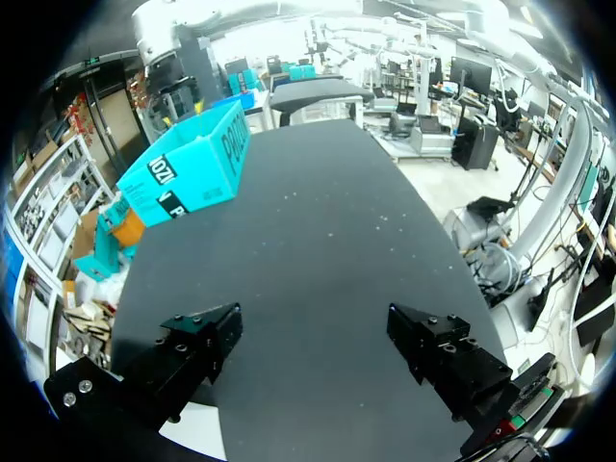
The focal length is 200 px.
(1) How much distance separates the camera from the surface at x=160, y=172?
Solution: Around 32.2 cm
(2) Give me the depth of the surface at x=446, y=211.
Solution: Around 129.8 cm
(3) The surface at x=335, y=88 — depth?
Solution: Around 128.4 cm
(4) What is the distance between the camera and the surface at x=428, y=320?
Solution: Around 7.3 cm
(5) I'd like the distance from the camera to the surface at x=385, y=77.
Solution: Around 283.4 cm
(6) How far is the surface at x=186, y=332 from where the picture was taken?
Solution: Around 6.2 cm
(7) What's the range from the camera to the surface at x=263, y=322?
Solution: Around 24.5 cm
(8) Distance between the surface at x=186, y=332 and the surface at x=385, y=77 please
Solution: Around 438.4 cm
